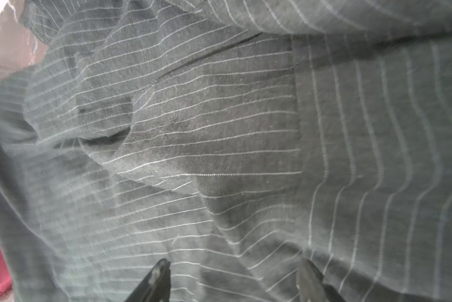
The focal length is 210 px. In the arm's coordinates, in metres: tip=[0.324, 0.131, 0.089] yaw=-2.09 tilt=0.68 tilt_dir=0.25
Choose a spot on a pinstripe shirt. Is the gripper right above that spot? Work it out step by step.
Pinstripe shirt: at (248, 118)
Spot straight below the gripper: (272, 224)
Gap right in the image: about -0.019 m
Gap up in the image: about 0.073 m
Image right, in the arm's axes = (cos(yaw), sin(yaw)) = (cos(-2.09), sin(-2.09)) = (-0.496, -0.868)
Image up, in the arm's axes = (-sin(yaw), cos(yaw)) = (0.868, -0.496)
Move = gap right * image right + gap up * image up = -0.019 * (-0.496, -0.868) + 0.073 * (0.868, -0.496) = (0.073, -0.020) m
New position = tip + move = (0.324, 0.131) + (0.073, -0.020) = (0.397, 0.111) m
Length of the move = sqrt(0.073^2 + (-0.020)^2) = 0.076 m
Lined up (within 0.02 m)? 0.076 >= 0.02, so no
